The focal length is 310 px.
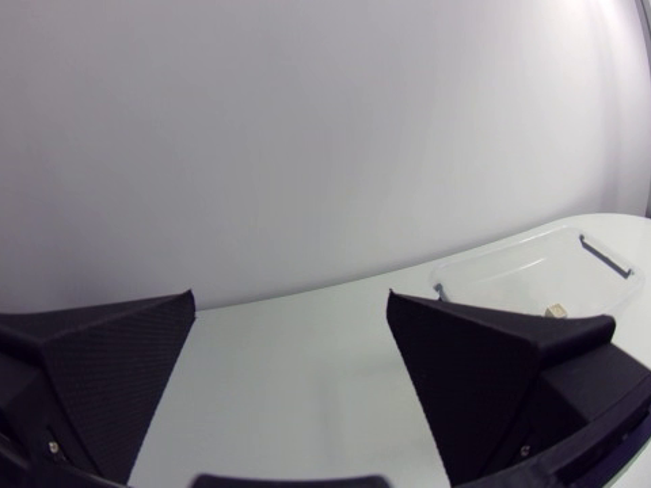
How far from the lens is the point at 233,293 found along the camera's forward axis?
69.0cm

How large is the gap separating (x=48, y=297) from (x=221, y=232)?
1.993 ft

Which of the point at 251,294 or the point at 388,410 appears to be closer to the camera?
the point at 388,410

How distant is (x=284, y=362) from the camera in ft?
1.667

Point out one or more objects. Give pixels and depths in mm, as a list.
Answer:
- container [541, 277]: 405 mm

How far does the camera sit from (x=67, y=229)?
55.1 cm

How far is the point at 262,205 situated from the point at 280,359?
306mm

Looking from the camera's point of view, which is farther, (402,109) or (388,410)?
(402,109)

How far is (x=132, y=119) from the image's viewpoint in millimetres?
489

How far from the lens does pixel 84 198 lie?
1.748ft

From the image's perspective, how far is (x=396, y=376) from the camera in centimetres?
44.2

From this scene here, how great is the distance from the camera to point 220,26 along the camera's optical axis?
447mm

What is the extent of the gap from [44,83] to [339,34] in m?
0.673

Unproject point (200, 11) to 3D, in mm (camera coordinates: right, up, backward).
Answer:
(-227, 442, -424)

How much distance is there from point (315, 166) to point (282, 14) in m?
0.315

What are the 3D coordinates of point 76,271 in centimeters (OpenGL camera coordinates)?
(-63.2, -8.6, -59.9)

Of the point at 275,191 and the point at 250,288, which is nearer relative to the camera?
the point at 275,191

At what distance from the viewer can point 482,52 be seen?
0.537 meters
